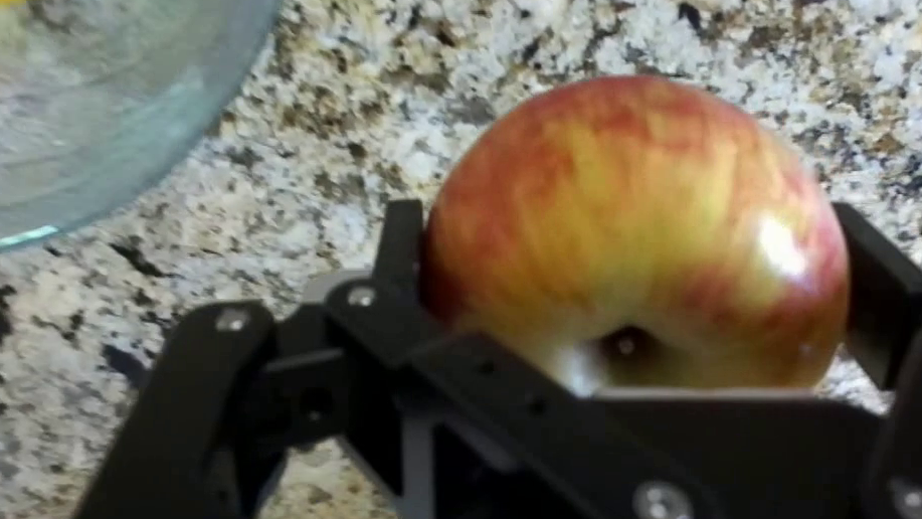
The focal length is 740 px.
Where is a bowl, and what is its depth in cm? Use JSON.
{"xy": [22, 111], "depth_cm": 28.2}
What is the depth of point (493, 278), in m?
0.122
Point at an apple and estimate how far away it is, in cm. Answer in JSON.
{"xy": [634, 248], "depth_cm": 11.6}
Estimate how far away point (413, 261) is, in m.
0.129
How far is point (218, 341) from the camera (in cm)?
10.3
